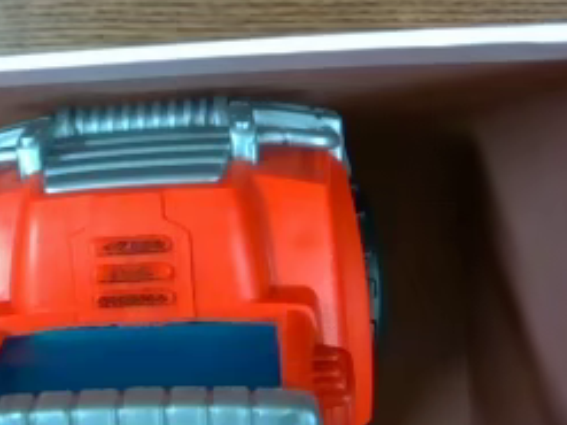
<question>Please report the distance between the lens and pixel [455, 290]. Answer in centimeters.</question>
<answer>Looks like 17.0 centimeters.</answer>
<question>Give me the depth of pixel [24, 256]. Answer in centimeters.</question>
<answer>I'd say 9.2 centimeters.</answer>
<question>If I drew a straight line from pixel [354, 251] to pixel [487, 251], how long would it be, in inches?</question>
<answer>The distance is about 2.5 inches.</answer>
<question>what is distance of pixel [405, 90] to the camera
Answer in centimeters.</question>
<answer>About 11.7 centimeters.</answer>
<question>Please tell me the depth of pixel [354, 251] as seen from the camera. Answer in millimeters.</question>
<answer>Roughly 102 millimeters from the viewpoint.</answer>
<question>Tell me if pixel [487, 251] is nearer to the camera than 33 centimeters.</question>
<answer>Yes.</answer>
